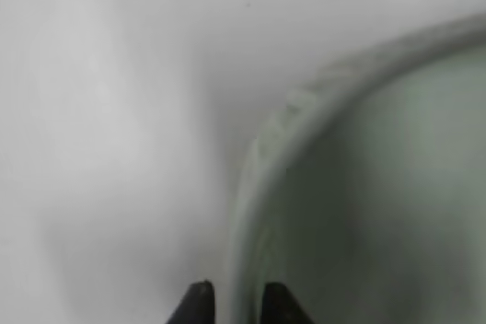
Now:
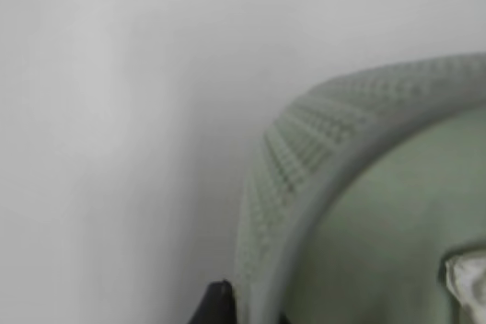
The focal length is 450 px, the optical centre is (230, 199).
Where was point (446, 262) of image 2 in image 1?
out of view
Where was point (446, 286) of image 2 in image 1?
out of view
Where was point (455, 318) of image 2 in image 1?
out of view
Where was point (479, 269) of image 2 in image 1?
out of view
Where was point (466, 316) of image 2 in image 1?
out of view
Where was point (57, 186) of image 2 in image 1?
out of view
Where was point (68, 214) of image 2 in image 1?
out of view
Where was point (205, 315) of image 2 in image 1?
on the gripper
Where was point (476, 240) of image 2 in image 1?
out of view
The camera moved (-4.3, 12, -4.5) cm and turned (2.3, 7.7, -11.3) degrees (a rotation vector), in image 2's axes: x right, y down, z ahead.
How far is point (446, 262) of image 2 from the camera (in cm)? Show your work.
Match in image 1: out of view, so can't triangulate
Depth by eye: about 19.9 cm
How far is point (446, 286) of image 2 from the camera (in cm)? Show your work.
Match in image 1: out of view, so can't triangulate
Depth by eye: about 20.2 cm
